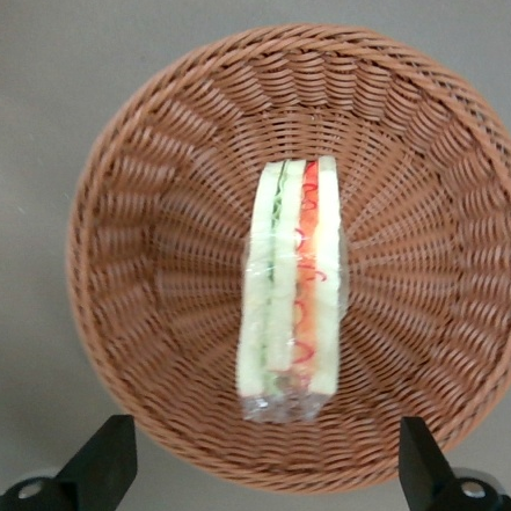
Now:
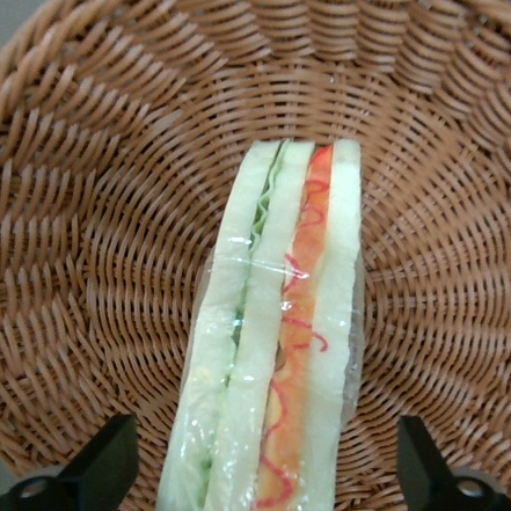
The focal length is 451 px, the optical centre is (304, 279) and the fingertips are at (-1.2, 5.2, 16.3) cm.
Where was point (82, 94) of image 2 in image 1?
[154, 144]
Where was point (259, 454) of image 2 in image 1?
[292, 337]
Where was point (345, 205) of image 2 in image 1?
[329, 197]
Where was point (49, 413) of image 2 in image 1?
[140, 364]
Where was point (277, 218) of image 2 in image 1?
[287, 208]
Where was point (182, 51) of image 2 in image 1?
[215, 110]
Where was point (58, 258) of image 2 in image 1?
[137, 257]
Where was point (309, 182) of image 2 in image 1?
[305, 185]
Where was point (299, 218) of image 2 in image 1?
[301, 207]
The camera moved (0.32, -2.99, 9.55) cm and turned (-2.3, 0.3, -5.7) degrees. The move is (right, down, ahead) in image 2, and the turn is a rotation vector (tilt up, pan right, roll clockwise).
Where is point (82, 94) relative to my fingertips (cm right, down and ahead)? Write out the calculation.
Same point in image 1: (154, 144)
Lens distortion: small
Without the rotation = (154, 144) rotated by (2.3, -0.3, 5.7) degrees = (165, 109)
Disparity in x = 165 - 82 = 83 px
Pixels from centre = 165 - 304 = -139 px
Depth = (focal length × move right - pixels from centre × move ahead) / disparity = (451 × 0.32 - (-139) × 9.55) / 83 = (144.32 - (-1327.45)) / 83 = 1471.77 / 83 = 17.7 cm
Right of the camera = (x - centre x) × depth / focal length = (82 - 304) × 17.7 / 451 = -8.7 cm
Down from the camera = (y - centre y) × depth / focal length = (94 - 279) × 17.7 / 451 = -7.3 cm
From the fingertips = (right, down, depth) - fingertips = (-8.7, -7.3, 17.7) - (-1.2, 5.2, 16.3) = (-7.5, -12.5, 1.4) cm
Between the fingers? no
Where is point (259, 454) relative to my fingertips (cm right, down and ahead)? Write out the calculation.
Same point in image 1: (292, 337)
Lens distortion: small
Without the rotation = (292, 337) rotated by (2.3, -0.3, 5.7) degrees = (285, 317)
Disparity in y = 317 - 454 = -137 px
Pixels from centre = 317 - 279 = 38 px
Depth = (focal length × move down - pixels from centre × move ahead) / disparity = (451 × (-2.99) - 38 × 9.55) / (-137) = (-1348.49 - 362.9) / (-137) = -1711.39 / (-137) = 12.5 cm
Right of the camera = (x - centre x) × depth / focal length = (259 - 304) × 12.5 / 451 = -1.2 cm
Down from the camera = (y - centre y) × depth / focal length = (454 - 279) × 12.5 / 451 = 4.9 cm
From the fingertips = (right, down, depth) - fingertips = (-1.2, 4.9, 12.5) - (-1.2, 5.2, 16.3) = (0.0, -0.3, -3.8) cm
Between the fingers? maybe
